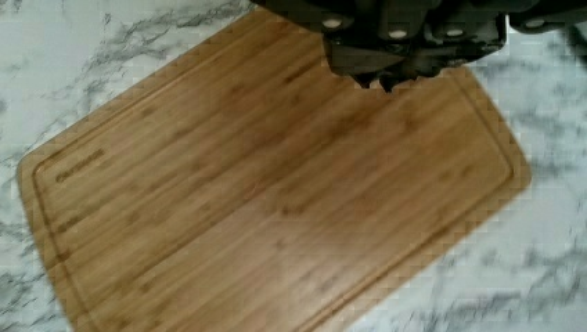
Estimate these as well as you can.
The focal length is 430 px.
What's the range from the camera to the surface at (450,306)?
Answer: Estimated at 37.1 centimeters.
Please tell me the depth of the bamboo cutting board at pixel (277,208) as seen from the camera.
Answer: Looks like 38.6 centimeters.
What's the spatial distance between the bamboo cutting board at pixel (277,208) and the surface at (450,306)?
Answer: They're about 17.3 centimeters apart.
